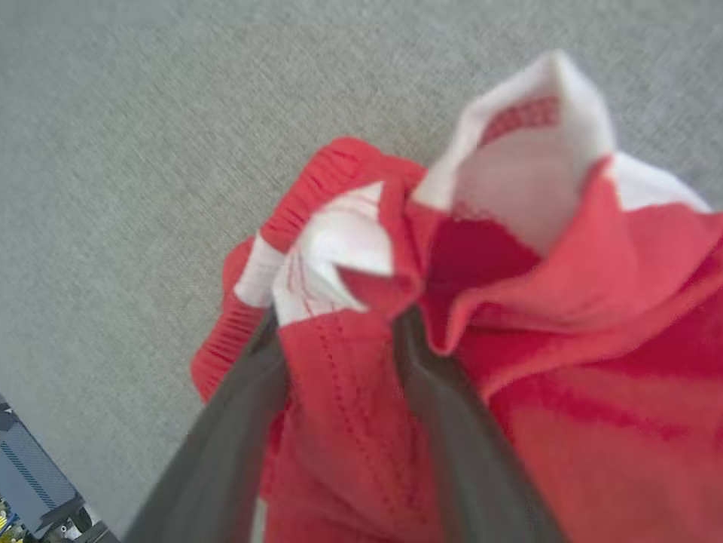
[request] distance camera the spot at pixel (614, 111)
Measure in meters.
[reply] 0.112
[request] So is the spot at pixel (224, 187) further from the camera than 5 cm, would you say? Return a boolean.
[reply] true
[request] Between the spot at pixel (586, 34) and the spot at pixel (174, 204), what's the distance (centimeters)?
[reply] 14.2
